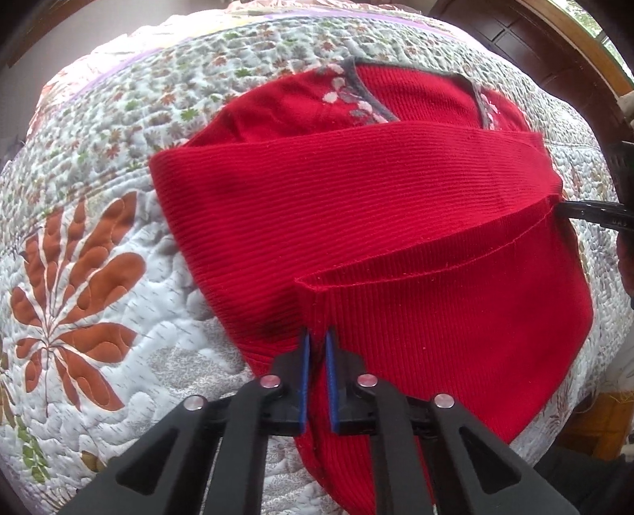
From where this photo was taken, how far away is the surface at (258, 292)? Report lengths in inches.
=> 4.9 inches
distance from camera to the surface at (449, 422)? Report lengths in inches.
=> 2.2 inches
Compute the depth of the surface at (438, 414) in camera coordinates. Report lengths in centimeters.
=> 6.1 centimeters
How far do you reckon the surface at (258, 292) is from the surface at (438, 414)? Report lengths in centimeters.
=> 9.9 centimeters
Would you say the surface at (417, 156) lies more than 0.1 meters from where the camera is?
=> yes
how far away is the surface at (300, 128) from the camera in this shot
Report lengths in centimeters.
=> 16.2 centimeters
